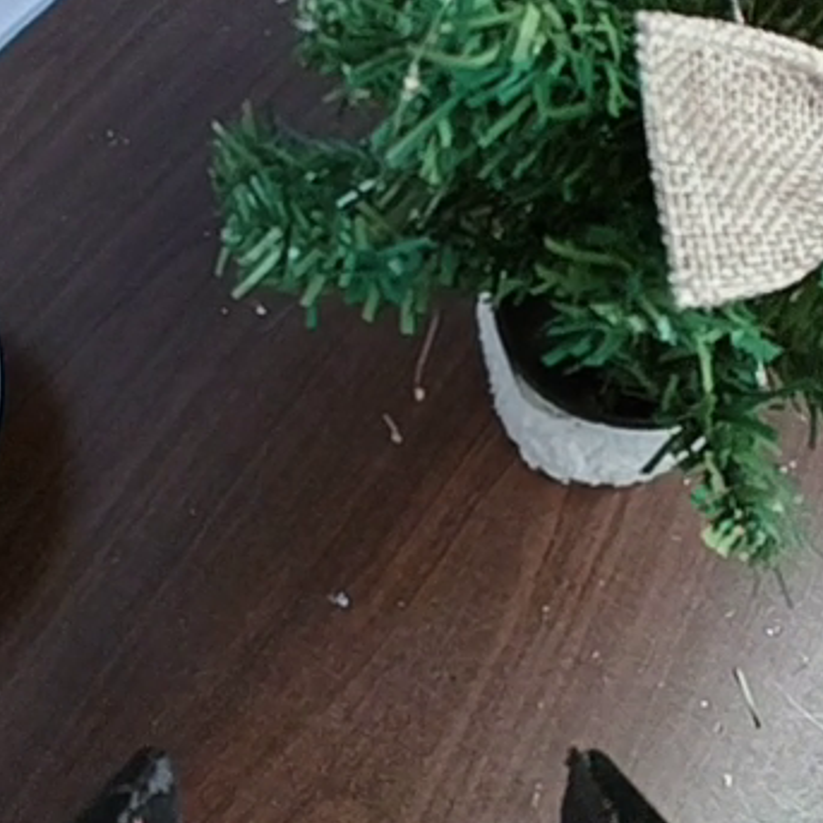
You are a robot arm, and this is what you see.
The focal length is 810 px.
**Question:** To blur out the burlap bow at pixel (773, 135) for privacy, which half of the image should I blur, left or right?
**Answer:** right

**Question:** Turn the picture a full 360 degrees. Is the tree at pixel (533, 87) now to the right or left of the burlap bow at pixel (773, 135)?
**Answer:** left

